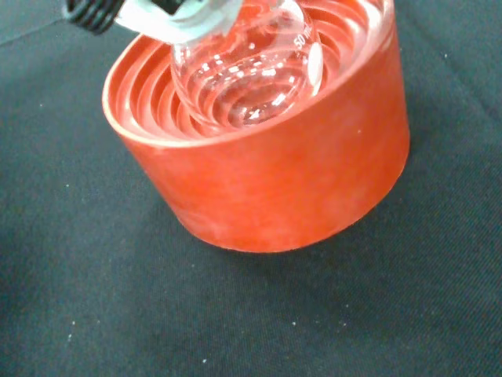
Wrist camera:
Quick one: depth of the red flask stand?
Approx. 13.1 cm.

